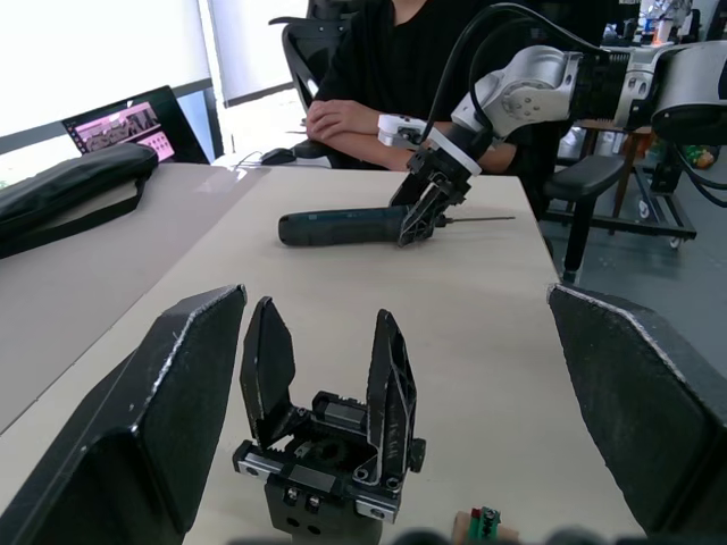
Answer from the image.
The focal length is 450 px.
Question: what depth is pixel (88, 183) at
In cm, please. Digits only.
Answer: 61.5

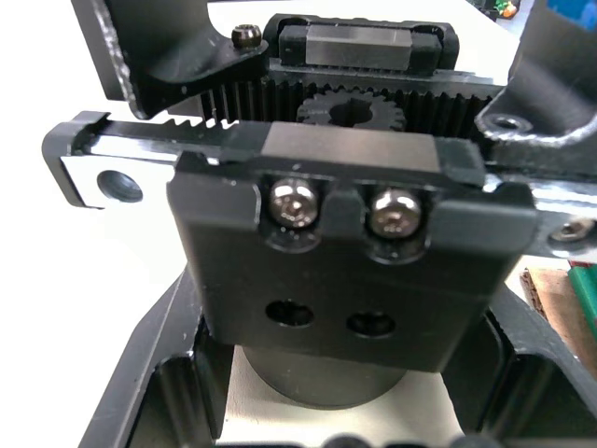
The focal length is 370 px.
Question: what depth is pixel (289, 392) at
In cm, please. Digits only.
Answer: 8.8

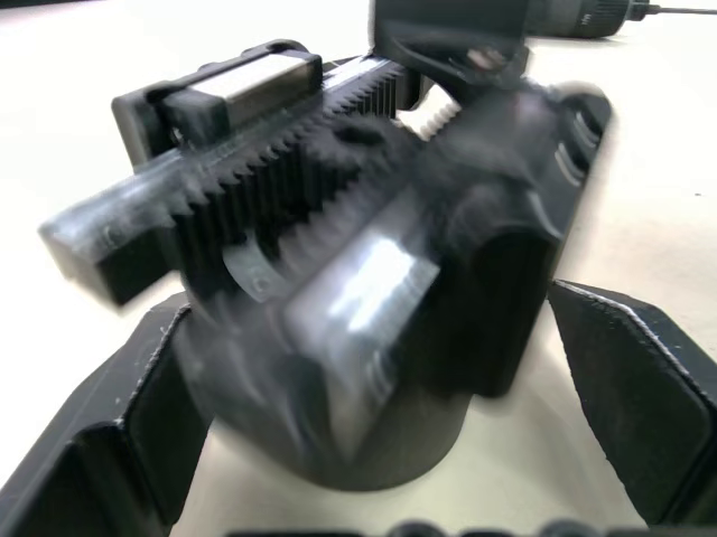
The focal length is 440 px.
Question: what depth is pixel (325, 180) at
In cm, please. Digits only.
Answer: 6.8

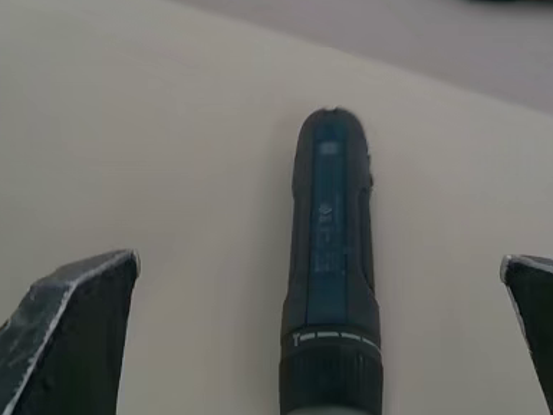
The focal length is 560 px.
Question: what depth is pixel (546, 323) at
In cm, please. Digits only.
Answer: 8.8

